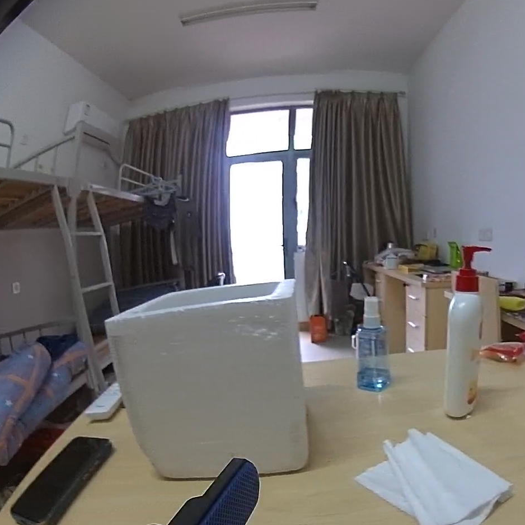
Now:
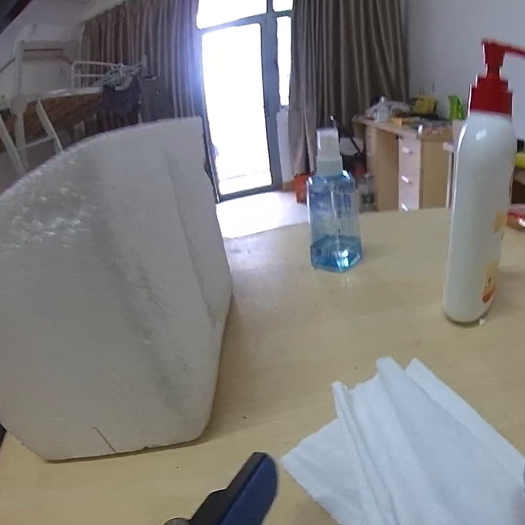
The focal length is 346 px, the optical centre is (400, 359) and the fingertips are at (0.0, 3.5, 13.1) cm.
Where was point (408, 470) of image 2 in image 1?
[428, 478]
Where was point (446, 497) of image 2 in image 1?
[450, 488]
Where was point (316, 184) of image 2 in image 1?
[363, 332]
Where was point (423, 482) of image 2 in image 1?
[437, 483]
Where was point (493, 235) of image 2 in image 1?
[471, 363]
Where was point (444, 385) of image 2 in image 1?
[447, 444]
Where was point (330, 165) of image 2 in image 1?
[373, 320]
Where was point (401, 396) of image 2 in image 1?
[423, 447]
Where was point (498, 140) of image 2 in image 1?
[472, 307]
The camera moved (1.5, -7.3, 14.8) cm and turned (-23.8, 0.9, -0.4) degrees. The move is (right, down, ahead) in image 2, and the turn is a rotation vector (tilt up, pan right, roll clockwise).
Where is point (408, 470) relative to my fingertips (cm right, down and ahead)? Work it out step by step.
In image 1: (428, 478)
Lens distortion: small
Corrected for the turn = (428, 478) rotated by (23.8, -0.9, 0.4) degrees = (421, 330)
Parallax in y = 330 - 470 = -140 px
Pixels from centre = 330 - 359 = -29 px
Depth = (focal length · move down - pixels from centre · move ahead) / parallax = (346 · (-7.3) - (-29) · 14.8) / (-140) = (-2525.8 - (-429.2)) / (-140) = -2096.6 / (-140) = 15.0 cm
Right of the camera ≈ 0.4 cm
Down from the camera ≈ 5.0 cm
Offset = (right, down, depth) - fingertips = (0.4, 5.0, 15.0) - (0.0, 3.5, 13.1) = (0.4, 1.5, 1.9) cm
Would closing now pinch that exact spot? no
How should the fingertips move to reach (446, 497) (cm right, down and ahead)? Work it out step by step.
In image 1: (450, 488)
Lens distortion: small
Corrected for the turn = (450, 488) rotated by (23.8, -0.9, 0.4) degrees = (441, 339)
Parallax in y = 339 - 497 = -158 px
Pixels from centre = 339 - 359 = -20 px
Depth = (focal length · move down - pixels from centre · move ahead) / parallax = (346 · (-7.3) - (-20) · 14.8) / (-158) = (-2525.8 - (-296)) / (-158) = -2229.8 / (-158) = 14.1 cm
Right of the camera ≈ 2.0 cm
Down from the camera ≈ 6.0 cm
Offset = (right, down, depth) - fingertips = (2.0, 6.0, 14.1) - (0.0, 3.5, 13.1) = (2.0, 2.5, 1.0) cm
Would closing now pinch that exact spot? no
